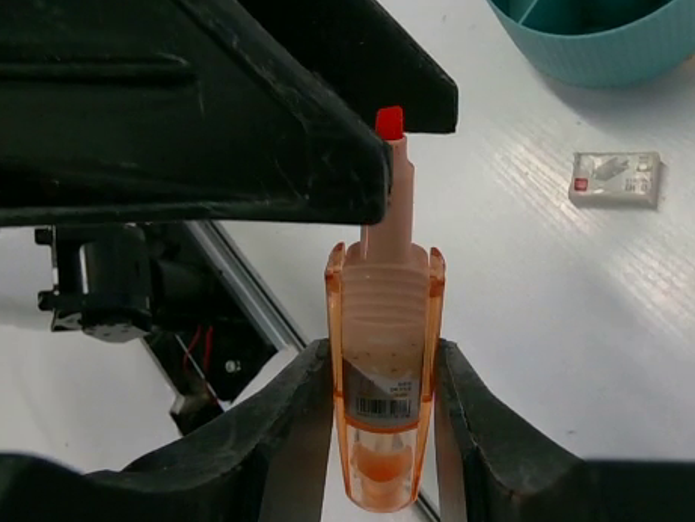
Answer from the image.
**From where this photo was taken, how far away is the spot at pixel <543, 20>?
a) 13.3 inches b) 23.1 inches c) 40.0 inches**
a)

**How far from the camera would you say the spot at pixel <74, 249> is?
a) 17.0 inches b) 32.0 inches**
a)

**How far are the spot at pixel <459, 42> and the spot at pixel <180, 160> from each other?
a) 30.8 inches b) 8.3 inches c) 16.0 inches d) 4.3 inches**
c)

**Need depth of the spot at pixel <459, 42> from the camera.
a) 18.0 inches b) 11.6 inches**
a)

